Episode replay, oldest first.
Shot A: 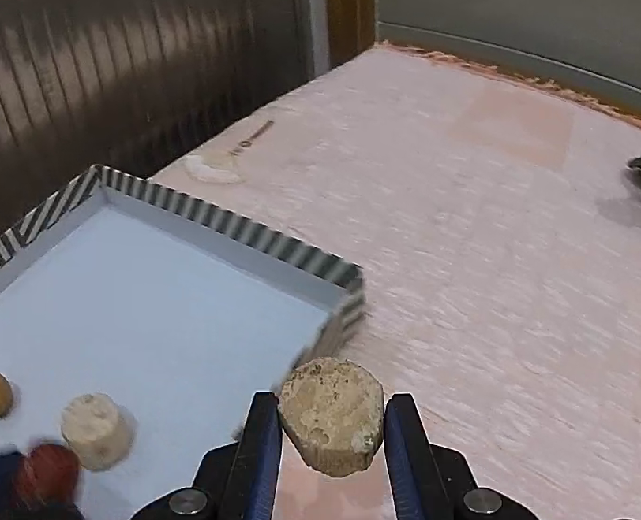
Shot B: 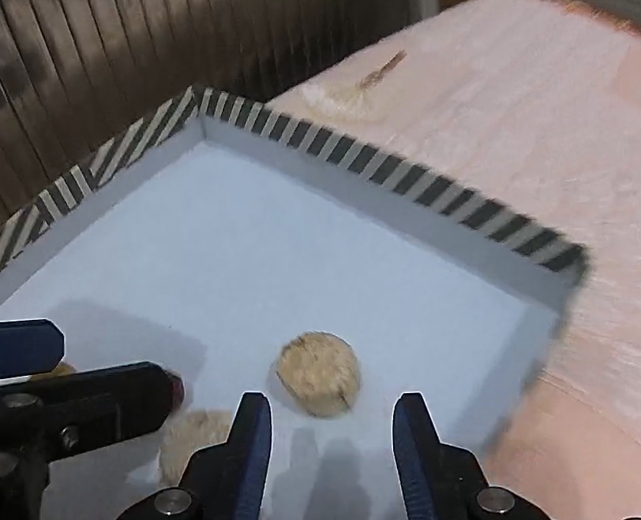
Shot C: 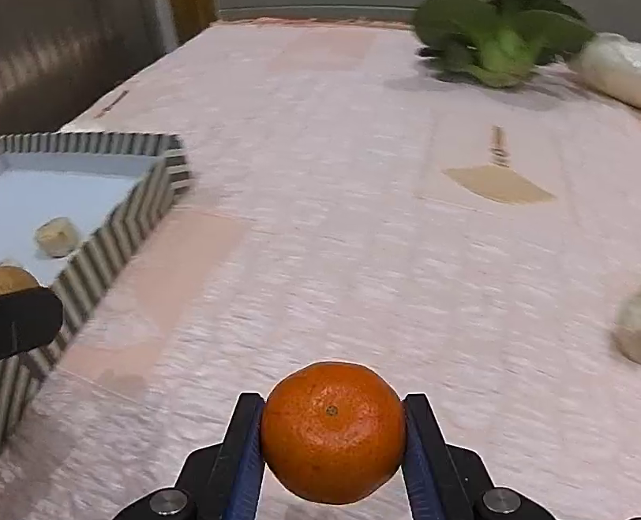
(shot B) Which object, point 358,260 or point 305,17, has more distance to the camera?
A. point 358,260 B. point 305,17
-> B
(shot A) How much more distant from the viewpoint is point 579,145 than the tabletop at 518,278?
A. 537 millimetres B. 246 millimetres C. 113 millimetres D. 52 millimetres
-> C
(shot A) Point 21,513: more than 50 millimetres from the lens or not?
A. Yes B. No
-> A
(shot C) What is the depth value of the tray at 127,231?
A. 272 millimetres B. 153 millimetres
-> A
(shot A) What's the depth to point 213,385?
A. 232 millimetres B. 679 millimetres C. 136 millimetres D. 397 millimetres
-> A
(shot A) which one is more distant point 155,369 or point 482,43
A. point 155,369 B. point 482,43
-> B
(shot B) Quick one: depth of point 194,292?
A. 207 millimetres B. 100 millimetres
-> A
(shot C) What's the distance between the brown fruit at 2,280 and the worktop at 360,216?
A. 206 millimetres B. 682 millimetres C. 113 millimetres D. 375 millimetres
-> A
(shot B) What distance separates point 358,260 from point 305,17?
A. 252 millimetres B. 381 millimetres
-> B
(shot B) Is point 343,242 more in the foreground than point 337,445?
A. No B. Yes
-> A
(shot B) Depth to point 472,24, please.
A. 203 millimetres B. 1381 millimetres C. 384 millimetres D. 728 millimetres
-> C
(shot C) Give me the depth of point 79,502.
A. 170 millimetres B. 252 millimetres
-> A
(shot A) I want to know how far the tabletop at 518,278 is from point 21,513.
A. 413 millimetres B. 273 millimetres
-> B
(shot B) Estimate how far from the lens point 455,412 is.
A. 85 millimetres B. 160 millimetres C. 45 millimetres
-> B
